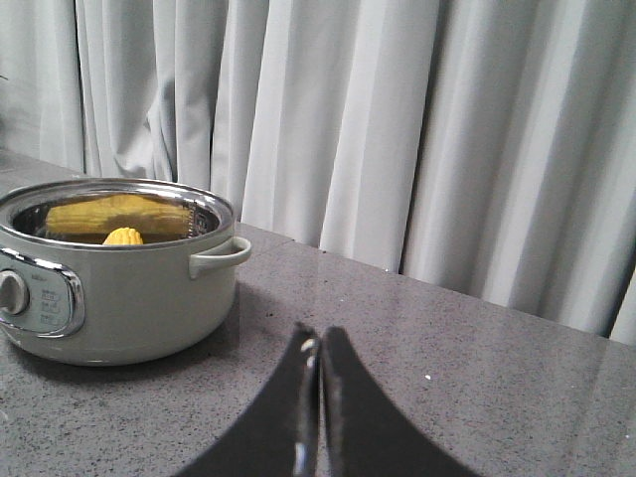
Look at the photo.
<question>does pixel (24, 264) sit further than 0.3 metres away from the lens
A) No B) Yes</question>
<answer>B)</answer>
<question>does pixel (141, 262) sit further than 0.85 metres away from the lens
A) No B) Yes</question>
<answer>A)</answer>
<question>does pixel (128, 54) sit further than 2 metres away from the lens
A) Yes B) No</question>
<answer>B)</answer>
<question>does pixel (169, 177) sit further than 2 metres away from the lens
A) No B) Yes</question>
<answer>A)</answer>
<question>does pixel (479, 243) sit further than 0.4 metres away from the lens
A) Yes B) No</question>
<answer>A)</answer>
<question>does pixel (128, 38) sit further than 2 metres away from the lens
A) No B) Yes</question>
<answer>A)</answer>
